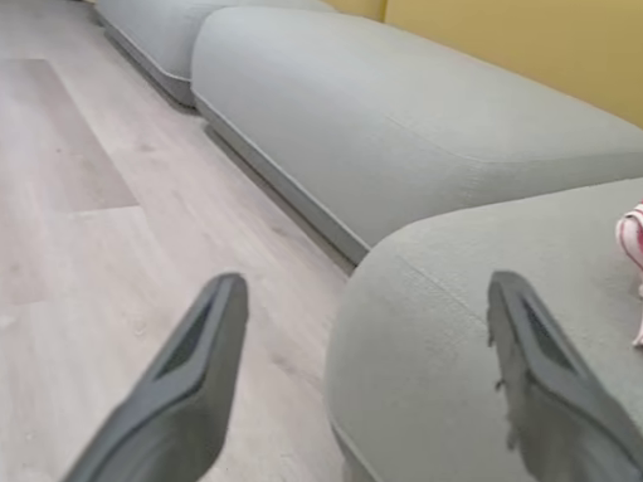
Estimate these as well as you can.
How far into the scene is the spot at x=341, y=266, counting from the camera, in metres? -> 1.228 m.
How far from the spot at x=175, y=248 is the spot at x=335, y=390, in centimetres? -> 63.1 cm
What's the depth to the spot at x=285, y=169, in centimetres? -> It's about 132.4 cm away.
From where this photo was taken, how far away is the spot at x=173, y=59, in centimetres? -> Approximately 187.4 cm.
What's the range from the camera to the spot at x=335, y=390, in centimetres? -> Roughly 69.1 cm from the viewpoint.
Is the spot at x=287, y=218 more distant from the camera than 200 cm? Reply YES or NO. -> NO.
